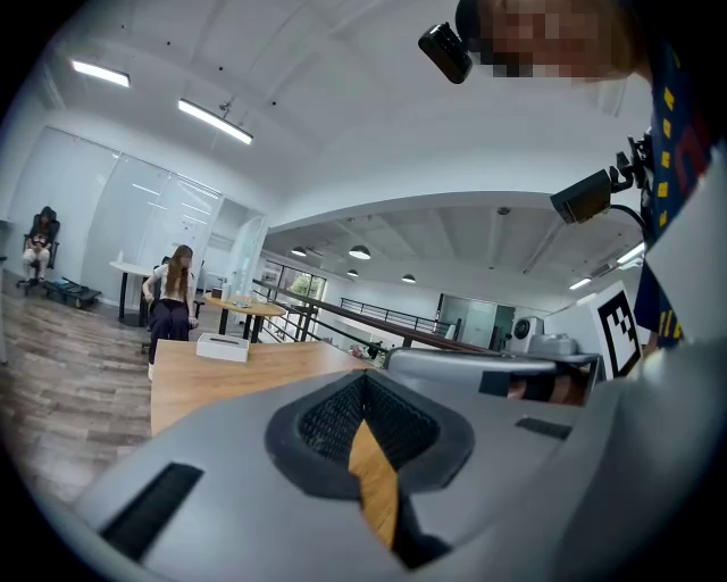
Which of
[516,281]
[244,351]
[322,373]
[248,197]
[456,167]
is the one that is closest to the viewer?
[244,351]

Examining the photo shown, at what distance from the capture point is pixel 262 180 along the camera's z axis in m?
2.871

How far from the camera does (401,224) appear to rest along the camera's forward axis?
469.1 centimetres

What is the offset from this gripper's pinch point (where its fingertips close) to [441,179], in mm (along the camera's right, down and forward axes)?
(677, -1020, 1188)

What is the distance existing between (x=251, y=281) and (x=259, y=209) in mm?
1486

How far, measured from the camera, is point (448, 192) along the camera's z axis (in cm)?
124.3

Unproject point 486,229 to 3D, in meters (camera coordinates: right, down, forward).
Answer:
(3.045, -1.464, 3.610)

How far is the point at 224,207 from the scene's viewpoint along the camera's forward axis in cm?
260.8

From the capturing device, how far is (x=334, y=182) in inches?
89.17

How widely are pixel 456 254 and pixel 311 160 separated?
206.18 inches

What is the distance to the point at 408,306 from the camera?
22.062 ft

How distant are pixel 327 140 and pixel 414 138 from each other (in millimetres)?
1611

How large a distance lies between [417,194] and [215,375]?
1.805 meters

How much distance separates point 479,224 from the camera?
3.556 m

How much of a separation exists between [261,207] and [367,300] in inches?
206.50

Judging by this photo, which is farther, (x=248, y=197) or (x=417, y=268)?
(x=417, y=268)

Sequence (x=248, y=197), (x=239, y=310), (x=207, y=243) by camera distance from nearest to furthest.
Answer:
(x=239, y=310), (x=207, y=243), (x=248, y=197)

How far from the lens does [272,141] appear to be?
2.342m

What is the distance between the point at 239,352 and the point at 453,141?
231.3cm

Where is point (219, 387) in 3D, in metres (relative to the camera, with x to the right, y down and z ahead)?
(-0.458, 0.316, 0.405)

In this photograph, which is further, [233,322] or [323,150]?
[233,322]

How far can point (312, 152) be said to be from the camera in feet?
8.652

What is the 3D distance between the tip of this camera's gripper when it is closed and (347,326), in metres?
6.656

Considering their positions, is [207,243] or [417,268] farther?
[417,268]

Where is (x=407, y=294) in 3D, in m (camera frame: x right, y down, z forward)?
(1.749, 0.282, 6.800)

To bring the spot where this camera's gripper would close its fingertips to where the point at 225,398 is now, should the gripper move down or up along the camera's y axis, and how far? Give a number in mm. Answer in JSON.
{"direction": "down", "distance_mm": 273}

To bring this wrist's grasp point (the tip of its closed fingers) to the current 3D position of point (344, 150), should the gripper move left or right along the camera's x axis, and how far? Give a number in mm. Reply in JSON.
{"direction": "left", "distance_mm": 308}
